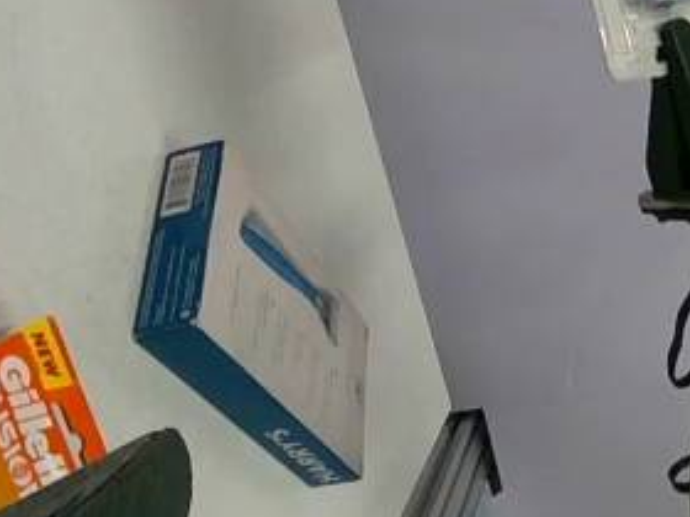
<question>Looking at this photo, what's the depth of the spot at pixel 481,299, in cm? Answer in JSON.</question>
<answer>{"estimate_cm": 92.9}</answer>
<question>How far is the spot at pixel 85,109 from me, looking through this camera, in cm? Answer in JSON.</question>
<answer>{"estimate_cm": 46.0}</answer>
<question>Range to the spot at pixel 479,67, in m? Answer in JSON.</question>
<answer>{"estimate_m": 0.867}</answer>
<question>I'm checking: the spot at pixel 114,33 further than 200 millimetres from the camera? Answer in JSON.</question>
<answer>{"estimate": true}</answer>
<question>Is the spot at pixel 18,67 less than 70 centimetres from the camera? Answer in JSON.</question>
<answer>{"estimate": true}</answer>
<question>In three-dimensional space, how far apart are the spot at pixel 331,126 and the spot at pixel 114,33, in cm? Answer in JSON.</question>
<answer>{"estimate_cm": 27.5}</answer>
